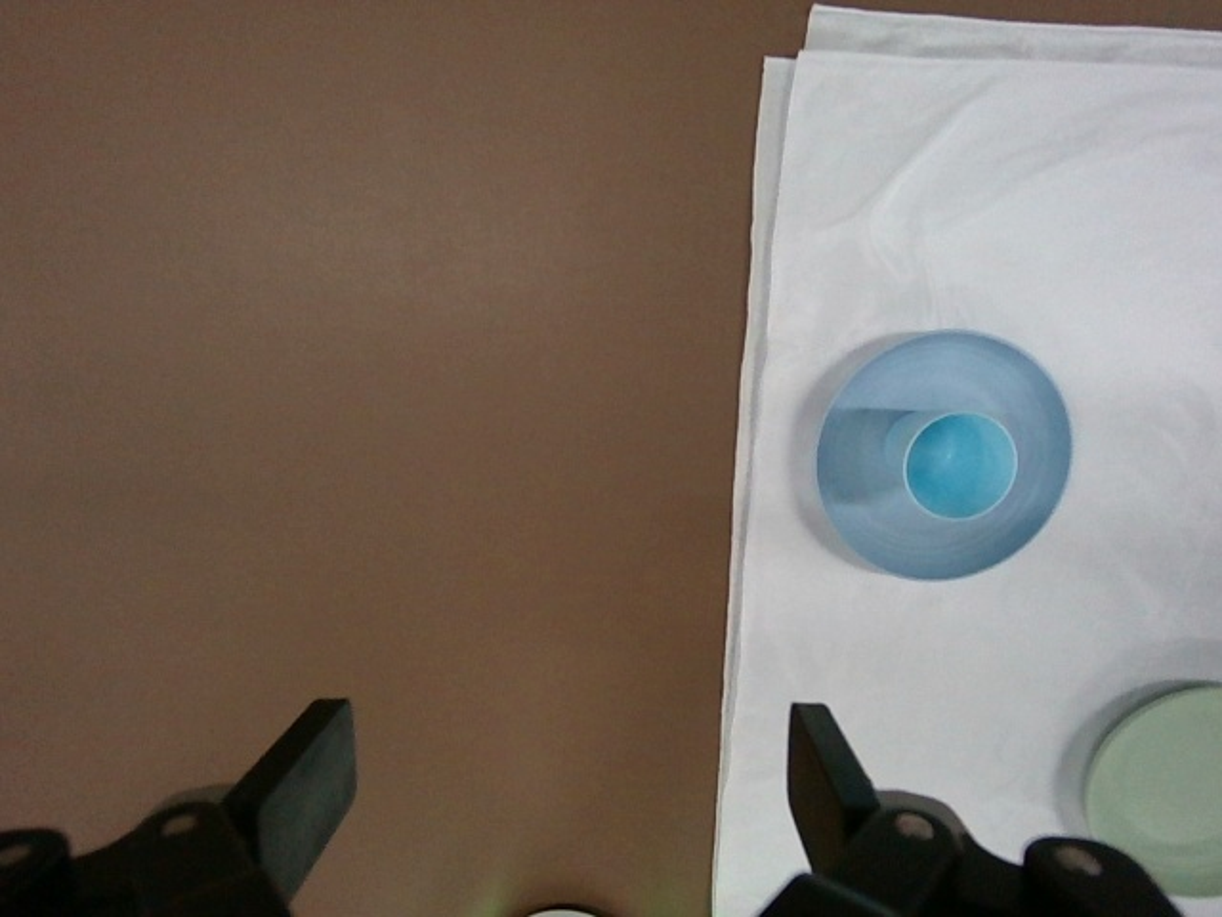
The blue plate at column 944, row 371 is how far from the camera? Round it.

About 23 inches

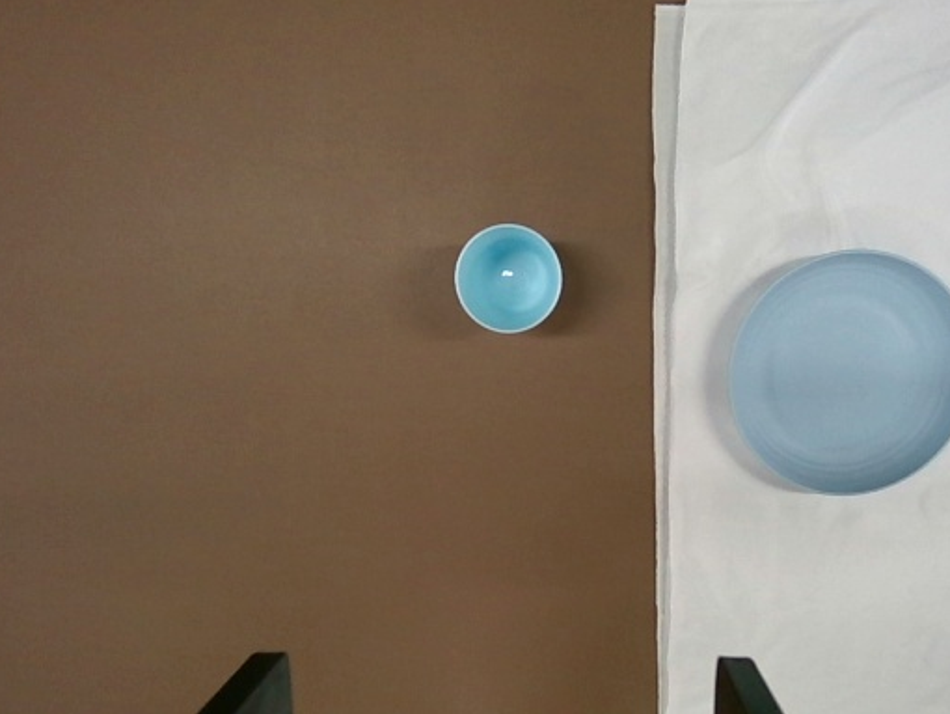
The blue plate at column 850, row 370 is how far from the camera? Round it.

About 23 inches

